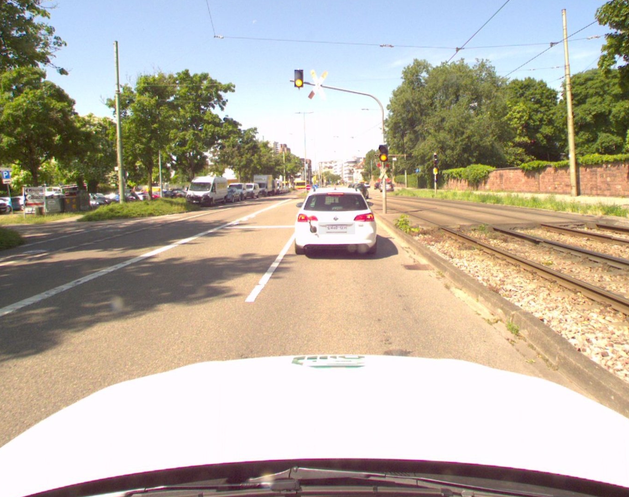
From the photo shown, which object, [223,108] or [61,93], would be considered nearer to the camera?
[61,93]

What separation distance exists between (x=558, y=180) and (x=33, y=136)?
32595mm

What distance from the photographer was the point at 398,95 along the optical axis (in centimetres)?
6116

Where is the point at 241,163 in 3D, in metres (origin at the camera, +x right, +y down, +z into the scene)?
(-9.98, -11.64, 60.90)

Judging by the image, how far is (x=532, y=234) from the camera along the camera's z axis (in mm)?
12385

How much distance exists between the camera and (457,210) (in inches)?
787

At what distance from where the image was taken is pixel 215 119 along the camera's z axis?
37.8m

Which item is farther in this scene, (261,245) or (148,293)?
(261,245)

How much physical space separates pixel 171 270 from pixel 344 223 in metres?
3.41

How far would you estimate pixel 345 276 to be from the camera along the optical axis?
7482mm

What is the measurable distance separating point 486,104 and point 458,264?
5591 cm

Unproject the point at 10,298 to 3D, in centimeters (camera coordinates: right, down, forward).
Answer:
(-432, 66, 665)

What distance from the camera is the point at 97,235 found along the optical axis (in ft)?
54.5

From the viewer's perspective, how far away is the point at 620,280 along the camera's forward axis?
270 inches

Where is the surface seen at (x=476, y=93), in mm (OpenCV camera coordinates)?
(21787, -20389, 57707)

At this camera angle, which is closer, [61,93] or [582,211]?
[582,211]

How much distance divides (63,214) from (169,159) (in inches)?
333

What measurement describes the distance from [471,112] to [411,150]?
895cm

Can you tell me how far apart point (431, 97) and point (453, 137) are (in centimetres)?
721

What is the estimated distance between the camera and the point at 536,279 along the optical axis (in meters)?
6.94

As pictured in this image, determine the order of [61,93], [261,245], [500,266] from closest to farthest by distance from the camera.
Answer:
1. [500,266]
2. [261,245]
3. [61,93]

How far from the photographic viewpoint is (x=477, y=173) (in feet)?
141

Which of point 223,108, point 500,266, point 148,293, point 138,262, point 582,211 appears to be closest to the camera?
point 148,293
